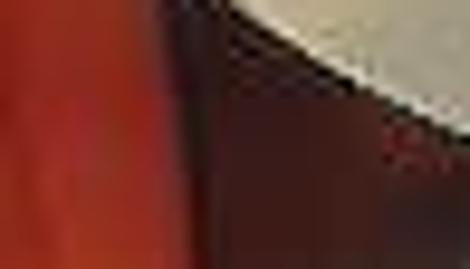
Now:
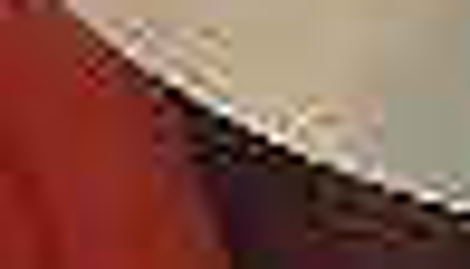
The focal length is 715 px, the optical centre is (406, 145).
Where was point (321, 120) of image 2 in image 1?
[306, 10]
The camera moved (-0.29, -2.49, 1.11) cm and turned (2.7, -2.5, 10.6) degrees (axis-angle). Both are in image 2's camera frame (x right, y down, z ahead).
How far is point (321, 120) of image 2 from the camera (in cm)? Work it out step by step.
Same point in image 1: (306, 10)
Lens distortion: small
Corrected for the turn = (306, 10) rotated by (-2.7, 2.5, -10.6) degrees = (318, 63)
Disparity in y = 63 − 120 = -57 px
Pixels from centre = 63 − 145 = -82 px
Depth = (focal length × move down − pixels from centre × move ahead) ÷ disparity = (715 × (-2.49) − (-82) × 1.11) ÷ (-57) = (-1780.35 − (-91.02)) ÷ (-57) = -1689.33 ÷ (-57) = 29.6 cm
